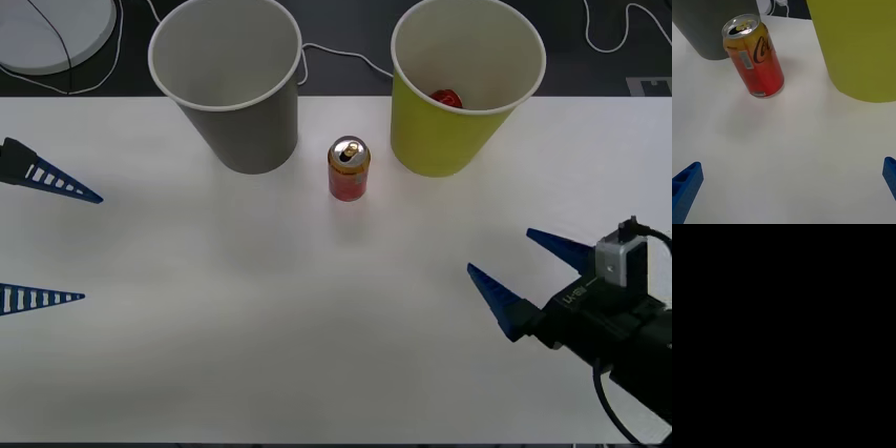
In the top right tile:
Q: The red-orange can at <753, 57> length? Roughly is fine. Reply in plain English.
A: I'd say 130 millimetres.
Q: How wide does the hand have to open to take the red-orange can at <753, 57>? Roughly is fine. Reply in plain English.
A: The red-orange can at <753, 57>: about 63 millimetres.
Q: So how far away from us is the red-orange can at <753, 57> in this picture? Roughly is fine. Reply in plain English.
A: Its depth is about 338 millimetres.
